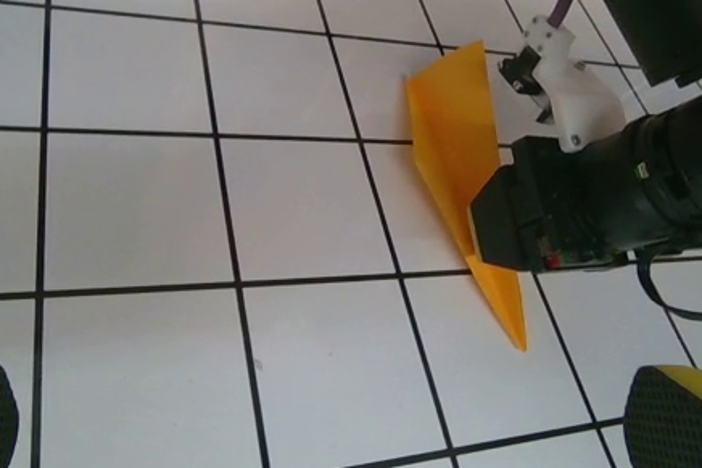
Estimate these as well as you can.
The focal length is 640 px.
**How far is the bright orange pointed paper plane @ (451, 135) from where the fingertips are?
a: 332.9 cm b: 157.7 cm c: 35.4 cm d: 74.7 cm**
c

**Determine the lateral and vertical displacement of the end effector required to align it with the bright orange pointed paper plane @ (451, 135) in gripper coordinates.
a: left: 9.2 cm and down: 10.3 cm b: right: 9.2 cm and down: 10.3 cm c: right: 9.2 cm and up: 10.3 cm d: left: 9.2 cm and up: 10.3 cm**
b

